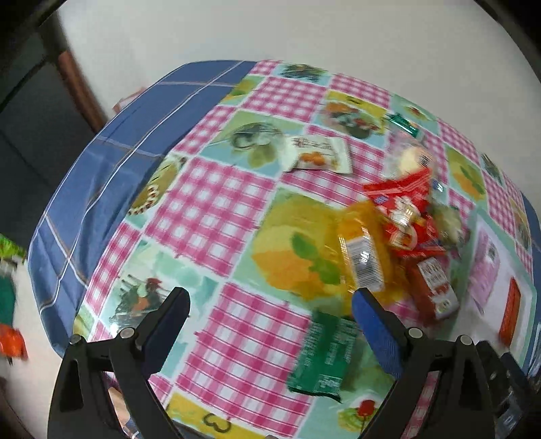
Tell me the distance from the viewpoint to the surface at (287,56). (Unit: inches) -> 14.0 inches
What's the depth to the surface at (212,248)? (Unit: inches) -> 8.3 inches
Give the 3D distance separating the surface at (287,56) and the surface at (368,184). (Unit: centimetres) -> 40.9 centimetres
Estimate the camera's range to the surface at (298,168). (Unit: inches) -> 9.8 inches
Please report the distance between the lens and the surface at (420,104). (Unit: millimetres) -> 301 millimetres
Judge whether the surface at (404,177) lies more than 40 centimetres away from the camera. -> nope
